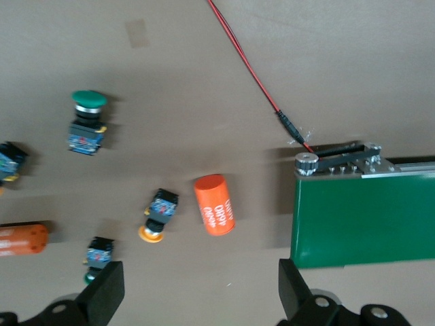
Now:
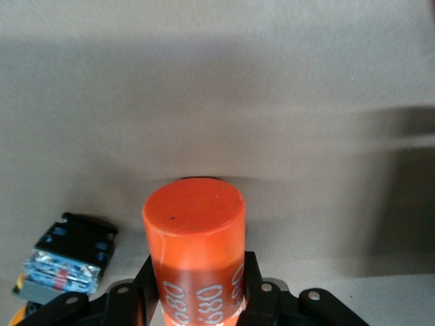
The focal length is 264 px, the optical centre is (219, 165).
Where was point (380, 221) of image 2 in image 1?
[278, 189]
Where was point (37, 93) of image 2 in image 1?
[157, 147]
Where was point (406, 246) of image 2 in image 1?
[291, 200]
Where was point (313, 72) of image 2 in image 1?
[245, 139]
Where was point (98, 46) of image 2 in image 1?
[178, 133]
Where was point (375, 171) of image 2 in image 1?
[272, 170]
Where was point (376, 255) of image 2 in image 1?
[280, 203]
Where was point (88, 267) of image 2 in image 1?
[171, 205]
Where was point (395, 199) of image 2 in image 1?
[282, 180]
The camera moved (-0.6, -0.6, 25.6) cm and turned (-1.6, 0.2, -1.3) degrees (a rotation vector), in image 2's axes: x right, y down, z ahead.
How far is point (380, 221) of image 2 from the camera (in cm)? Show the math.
Match in image 1: (278, 189)
Lens distortion: small
Without the rotation = (278, 189) rotated by (1.6, -0.2, 1.3) degrees = (276, 183)
Disparity in x = 276 − 380 = -104 px
Pixels from centre = 276 − 219 = 57 px
Depth = (focal length × move right − pixels from centre × move ahead) ÷ disparity = (264 × (-0.6) − 57 × 25.6) ÷ (-104) = (-158.4 − 1459.2) ÷ (-104) = -1617.6 ÷ (-104) = 15.6 cm
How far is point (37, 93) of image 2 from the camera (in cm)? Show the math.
Match in image 1: (157, 147)
Lens distortion: small
Without the rotation = (157, 147) rotated by (1.6, -0.2, 1.3) degrees = (156, 138)
Disparity in x = 156 − 37 = 119 px
Pixels from centre = 156 − 219 = -63 px
Depth = (focal length × move right − pixels from centre × move ahead) ÷ disparity = (264 × (-0.6) − (-63) × 25.6) ÷ 119 = (-158.4 − (-1612.8)) ÷ 119 = 1454.4 ÷ 119 = 12.2 cm
